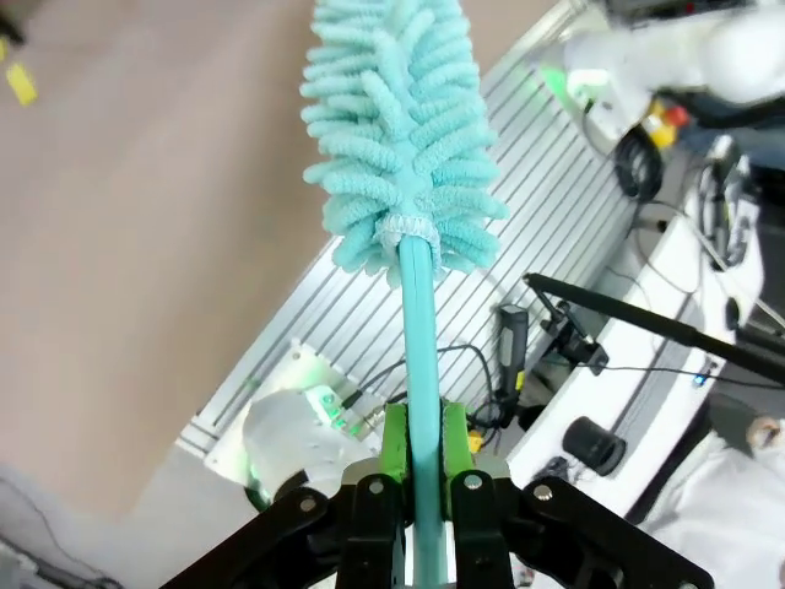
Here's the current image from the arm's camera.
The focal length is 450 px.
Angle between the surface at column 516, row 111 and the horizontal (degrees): 0 deg
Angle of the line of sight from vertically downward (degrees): 27 deg
